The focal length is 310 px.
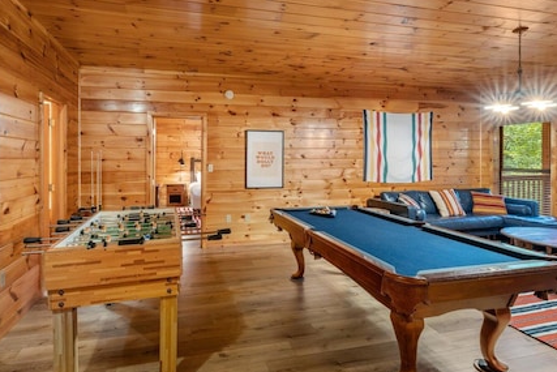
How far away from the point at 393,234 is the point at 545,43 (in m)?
2.83

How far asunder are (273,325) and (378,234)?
111 centimetres

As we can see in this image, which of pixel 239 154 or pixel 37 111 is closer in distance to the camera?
pixel 37 111

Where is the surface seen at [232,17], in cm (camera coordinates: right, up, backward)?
(-41, 146, -257)

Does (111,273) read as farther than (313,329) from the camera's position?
No

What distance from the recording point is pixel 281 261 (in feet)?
13.7

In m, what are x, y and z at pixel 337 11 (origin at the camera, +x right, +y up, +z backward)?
(0.46, 1.45, -2.56)

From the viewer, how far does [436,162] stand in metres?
5.99

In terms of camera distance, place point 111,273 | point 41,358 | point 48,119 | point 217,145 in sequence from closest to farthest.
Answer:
point 111,273
point 41,358
point 48,119
point 217,145

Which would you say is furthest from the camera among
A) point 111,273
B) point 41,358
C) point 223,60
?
point 223,60

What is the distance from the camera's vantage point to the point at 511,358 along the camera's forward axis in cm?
240

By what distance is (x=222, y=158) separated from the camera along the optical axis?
4.68 m

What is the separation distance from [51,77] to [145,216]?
5.95ft

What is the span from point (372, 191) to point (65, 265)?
4.88m

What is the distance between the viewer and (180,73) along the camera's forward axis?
421 centimetres

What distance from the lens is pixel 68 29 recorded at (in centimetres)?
265

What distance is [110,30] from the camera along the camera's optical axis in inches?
107

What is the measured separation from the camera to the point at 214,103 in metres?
4.50

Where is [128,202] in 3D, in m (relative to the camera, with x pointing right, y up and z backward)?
(-2.13, -0.22, -4.20)

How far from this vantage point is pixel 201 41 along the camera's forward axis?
3.09 metres

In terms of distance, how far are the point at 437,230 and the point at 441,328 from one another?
0.74m

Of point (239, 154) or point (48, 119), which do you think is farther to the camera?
point (239, 154)

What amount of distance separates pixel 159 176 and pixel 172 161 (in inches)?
21.1
